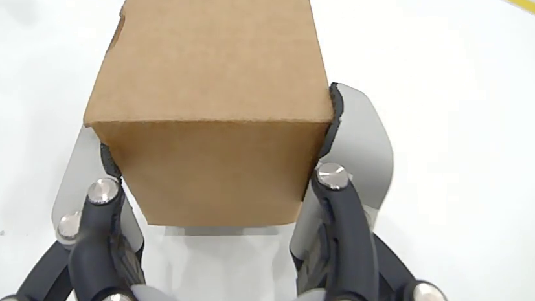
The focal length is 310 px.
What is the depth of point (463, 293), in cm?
14.6
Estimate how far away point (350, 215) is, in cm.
7.4
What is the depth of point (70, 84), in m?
0.261
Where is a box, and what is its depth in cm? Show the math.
Location: (209, 105)
Edges: (89, 99), (331, 106)
Span in pixels = sqrt((331 - 89)^2 + (106 - 99)^2) = 242 px
Actual span ≈ 7.6 cm
Distance from the camera = focal length * actual span / span in pixels = 310 * 7.6 / 242 = 9.7 cm
